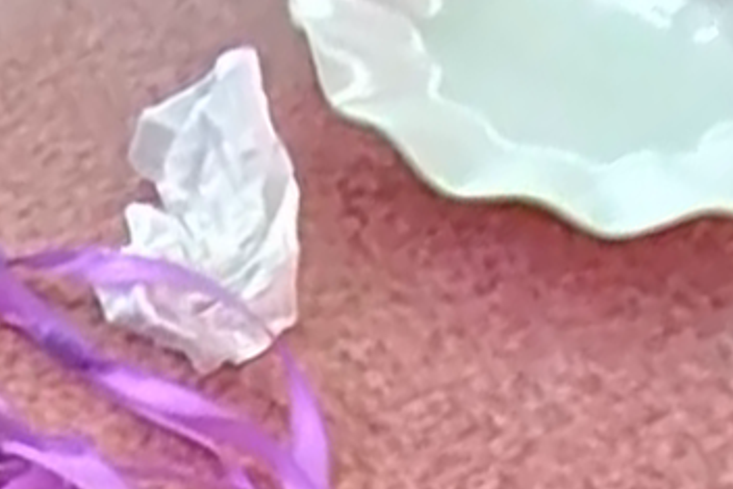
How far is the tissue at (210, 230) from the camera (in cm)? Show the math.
Edge pixels: (222, 53), (210, 372)
Real size ≈ 9.4 cm
Size in pixels = sqrt((222 - 210)^2 + (372 - 53)^2) = 319 px
Focal length ≈ 1560 px
Distance from the camera = focal length * real size / size in pixels = 1560 * 9.4 / 319 = 46.0 cm
